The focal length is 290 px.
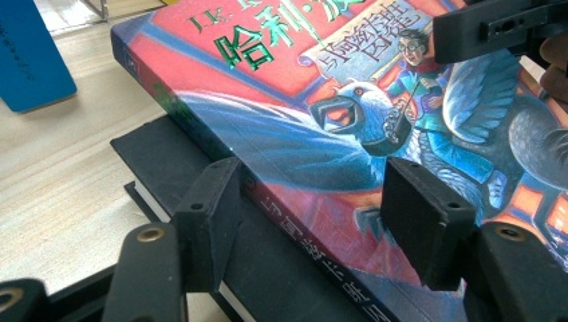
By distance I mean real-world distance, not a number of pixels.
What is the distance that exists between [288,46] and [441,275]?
0.104 metres

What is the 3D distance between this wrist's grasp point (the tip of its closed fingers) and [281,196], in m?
0.026

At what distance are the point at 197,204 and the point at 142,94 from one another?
12.6 centimetres

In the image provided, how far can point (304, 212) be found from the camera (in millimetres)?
89

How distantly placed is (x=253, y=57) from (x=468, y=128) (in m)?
0.106

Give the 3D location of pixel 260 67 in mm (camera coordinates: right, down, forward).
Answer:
(-9, -37, 115)

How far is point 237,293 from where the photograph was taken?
9.4 cm

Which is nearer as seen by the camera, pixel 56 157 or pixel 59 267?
pixel 59 267

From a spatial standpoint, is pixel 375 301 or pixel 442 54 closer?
pixel 375 301

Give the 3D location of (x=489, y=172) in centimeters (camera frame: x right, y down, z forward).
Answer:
(9.0, 0.5, 12.6)

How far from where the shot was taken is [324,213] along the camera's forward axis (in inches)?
3.57

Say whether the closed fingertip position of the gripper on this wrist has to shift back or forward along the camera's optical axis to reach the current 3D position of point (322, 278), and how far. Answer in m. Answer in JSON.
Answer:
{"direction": "back", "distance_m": 0.024}

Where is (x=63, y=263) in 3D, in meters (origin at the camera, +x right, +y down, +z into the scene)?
(-0.089, 0.041, 0.116)

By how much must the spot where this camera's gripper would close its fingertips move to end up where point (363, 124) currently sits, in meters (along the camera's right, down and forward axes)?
(0.023, -0.023, 0.005)

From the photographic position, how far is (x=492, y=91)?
0.157 metres

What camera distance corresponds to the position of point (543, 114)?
0.524 feet

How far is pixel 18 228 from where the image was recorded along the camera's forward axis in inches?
4.61

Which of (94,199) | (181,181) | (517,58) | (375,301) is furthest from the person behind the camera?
(517,58)

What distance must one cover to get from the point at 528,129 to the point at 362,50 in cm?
9.7

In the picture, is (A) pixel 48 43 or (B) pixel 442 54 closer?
(A) pixel 48 43

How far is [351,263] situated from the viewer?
85 millimetres

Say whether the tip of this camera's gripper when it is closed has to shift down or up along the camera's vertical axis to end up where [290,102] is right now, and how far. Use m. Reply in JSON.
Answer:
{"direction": "up", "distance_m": 0.030}

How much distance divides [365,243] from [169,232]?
0.057 m

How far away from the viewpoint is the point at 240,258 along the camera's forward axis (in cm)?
10.0

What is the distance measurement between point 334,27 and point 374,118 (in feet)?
0.177

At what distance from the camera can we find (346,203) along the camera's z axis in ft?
0.310

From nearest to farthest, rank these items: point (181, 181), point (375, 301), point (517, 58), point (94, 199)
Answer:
1. point (375, 301)
2. point (181, 181)
3. point (94, 199)
4. point (517, 58)
